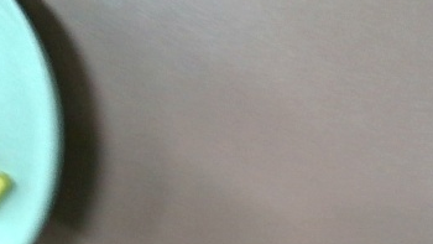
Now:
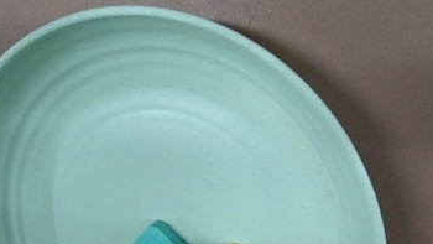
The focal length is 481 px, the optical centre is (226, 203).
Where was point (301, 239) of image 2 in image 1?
[25, 162]
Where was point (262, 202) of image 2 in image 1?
[9, 124]
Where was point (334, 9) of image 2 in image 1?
[96, 9]
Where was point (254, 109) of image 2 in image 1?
[21, 54]
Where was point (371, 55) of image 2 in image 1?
[109, 51]
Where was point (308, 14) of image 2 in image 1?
[80, 5]
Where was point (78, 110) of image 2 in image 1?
out of view
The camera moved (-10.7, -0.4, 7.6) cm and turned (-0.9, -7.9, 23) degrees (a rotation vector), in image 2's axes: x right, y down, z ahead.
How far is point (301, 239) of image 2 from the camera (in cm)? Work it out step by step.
Same point in image 1: (25, 162)
Lens distortion: small
Corrected for the turn = (25, 162) rotated by (0.9, 7.9, -23) degrees = (96, 222)
Disparity in x = 96 - 301 = -205 px
Pixels from centre = 96 - 226 = -130 px
Depth = (focal length × move right - pixels from centre × move ahead) / disparity = (481 × (-10.7) - (-130) × 7.6) / (-205) = (-5146.7 - (-988)) / (-205) = -4158.7 / (-205) = 20.3 cm
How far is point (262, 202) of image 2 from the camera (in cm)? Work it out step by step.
Same point in image 1: (9, 124)
Lens distortion: small
Corrected for the turn = (9, 124) rotated by (0.9, 7.9, -23) degrees = (69, 195)
Disparity in x = 69 - 262 = -193 px
Pixels from centre = 69 - 226 = -157 px
Depth = (focal length × move right - pixels from centre × move ahead) / disparity = (481 × (-10.7) - (-157) × 7.6) / (-193) = (-5146.7 - (-1193.2)) / (-193) = -3953.5 / (-193) = 20.5 cm
